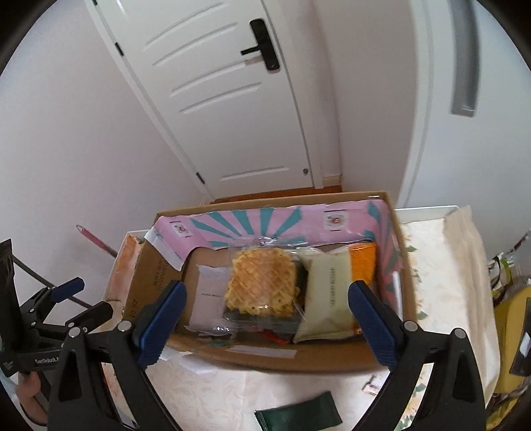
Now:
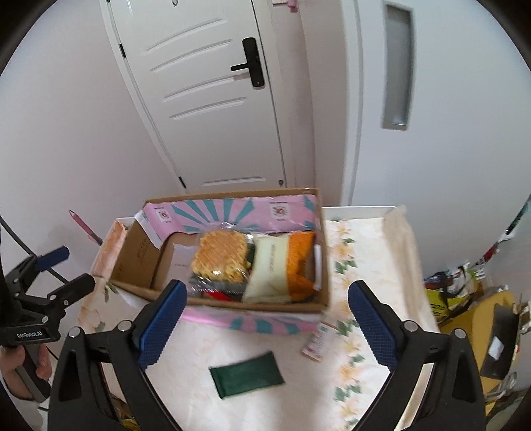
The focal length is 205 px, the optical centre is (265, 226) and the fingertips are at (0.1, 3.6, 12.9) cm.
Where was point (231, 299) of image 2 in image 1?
[280, 339]
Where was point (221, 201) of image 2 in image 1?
[257, 211]
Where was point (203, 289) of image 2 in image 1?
[242, 328]
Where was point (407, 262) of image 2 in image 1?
[473, 275]
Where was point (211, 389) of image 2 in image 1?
out of view
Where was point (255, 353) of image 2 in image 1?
[309, 394]
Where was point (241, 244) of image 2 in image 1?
[288, 268]
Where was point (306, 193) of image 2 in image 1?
[372, 198]
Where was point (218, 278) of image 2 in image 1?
[261, 314]
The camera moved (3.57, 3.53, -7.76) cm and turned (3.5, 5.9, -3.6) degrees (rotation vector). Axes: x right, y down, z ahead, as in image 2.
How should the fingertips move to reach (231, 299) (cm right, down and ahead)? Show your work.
Same point in image 1: (280, 339)
Lens distortion: too large to triangulate
Estimated depth ≈ 28.2 cm
Right of the camera ≈ -5.0 cm
Down from the camera ≈ 10.6 cm
From the fingertips = (right, down, depth) - fingertips = (-5.0, 10.6, 28.2) - (0.1, 3.6, 12.9) = (-5.1, 7.0, 15.3) cm
Would closing now pinch that exact spot? no
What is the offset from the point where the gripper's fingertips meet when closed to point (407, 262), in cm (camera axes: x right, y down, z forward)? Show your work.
Same point in image 1: (473, 275)
Lens distortion: too large to triangulate
Estimated depth ≈ 25.2 cm
Right of the camera ≈ 21.4 cm
Down from the camera ≈ 5.5 cm
From the fingertips = (right, down, depth) - fingertips = (21.4, 5.5, 25.2) - (0.1, 3.6, 12.9) = (21.3, 1.9, 12.3) cm
Would closing now pinch that exact spot? no
